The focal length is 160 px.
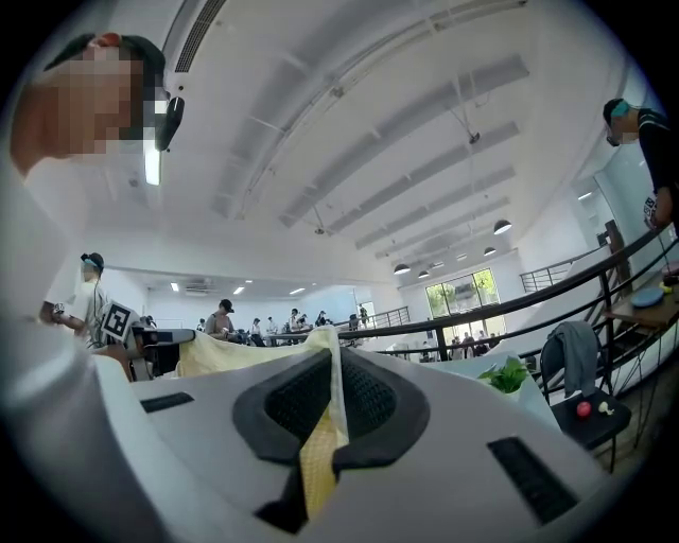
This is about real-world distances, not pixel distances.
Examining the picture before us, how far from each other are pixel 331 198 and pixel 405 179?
175.7 centimetres

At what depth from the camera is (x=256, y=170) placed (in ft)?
6.659

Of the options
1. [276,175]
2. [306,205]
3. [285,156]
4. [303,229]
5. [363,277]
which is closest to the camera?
[285,156]

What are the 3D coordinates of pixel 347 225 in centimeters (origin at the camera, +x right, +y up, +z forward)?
(27.3, 121.6, 440.1)

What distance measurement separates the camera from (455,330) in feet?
19.991

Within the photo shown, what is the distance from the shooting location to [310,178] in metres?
2.756

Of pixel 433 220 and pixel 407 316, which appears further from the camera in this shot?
pixel 407 316

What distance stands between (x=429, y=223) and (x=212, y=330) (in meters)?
6.170

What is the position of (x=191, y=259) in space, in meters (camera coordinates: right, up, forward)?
(-2.625, 0.169, 2.295)

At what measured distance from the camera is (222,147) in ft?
5.325

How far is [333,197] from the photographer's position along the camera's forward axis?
3.490 meters

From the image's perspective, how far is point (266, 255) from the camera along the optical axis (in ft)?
11.188

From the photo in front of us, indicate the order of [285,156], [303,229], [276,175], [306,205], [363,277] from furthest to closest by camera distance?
[363,277]
[303,229]
[306,205]
[276,175]
[285,156]

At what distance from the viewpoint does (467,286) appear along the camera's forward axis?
5.366 metres

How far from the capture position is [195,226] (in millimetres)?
2422

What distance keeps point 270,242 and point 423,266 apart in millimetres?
5928

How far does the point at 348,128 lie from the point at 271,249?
2830mm

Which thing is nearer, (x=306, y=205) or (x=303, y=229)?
(x=306, y=205)

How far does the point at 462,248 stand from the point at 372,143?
5.707m

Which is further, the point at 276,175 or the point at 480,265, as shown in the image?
the point at 480,265

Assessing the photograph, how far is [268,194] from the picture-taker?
285.8 cm

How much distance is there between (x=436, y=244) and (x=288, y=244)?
5.499 metres

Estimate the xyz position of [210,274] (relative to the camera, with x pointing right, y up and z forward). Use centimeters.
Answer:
(-233.1, -10.0, 249.9)
